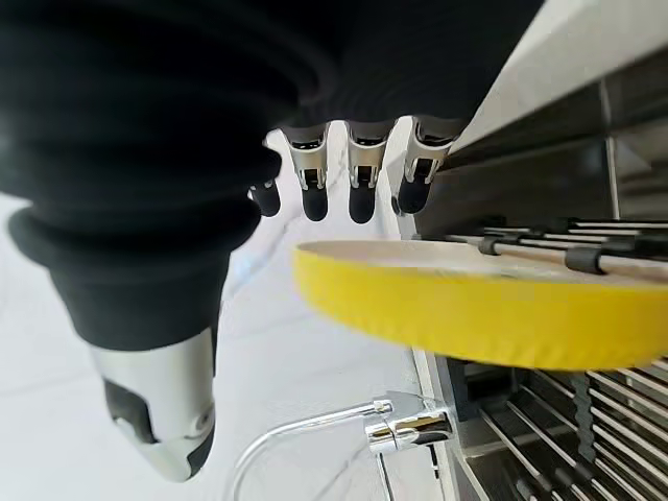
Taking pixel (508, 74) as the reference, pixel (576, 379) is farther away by 9.9 cm.
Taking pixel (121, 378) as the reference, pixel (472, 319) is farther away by 3.7 cm.
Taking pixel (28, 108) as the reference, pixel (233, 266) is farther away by 44.5 cm.
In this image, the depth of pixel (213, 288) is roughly 6.4 cm.
